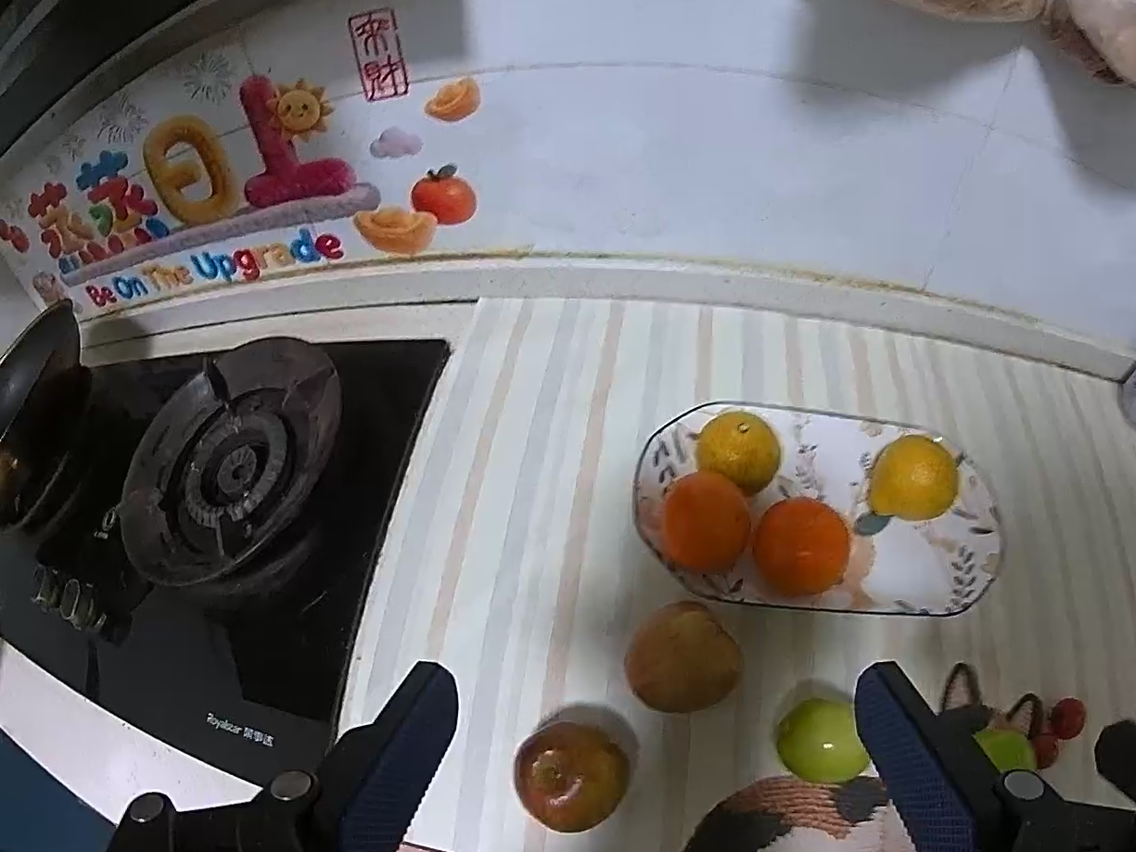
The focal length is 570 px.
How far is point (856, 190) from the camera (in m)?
0.39
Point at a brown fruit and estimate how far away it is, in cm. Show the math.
Pixel: (682, 664)
Endpoints: (645, 621), (716, 703)
Size in the image = sqrt((716 - 645)^2 + (703 - 621)^2) = 108 px
Physical size: about 6.1 cm
Depth = focal length * physical size / size in the image = 570 * 6.1 / 108 = 32.2 cm
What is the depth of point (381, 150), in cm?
37.1
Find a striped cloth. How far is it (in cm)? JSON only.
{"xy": [517, 572], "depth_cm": 38.2}
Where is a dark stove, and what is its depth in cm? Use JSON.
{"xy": [209, 622], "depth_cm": 34.4}
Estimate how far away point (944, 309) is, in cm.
47.3
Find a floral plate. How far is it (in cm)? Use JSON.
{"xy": [929, 567], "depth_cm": 37.9}
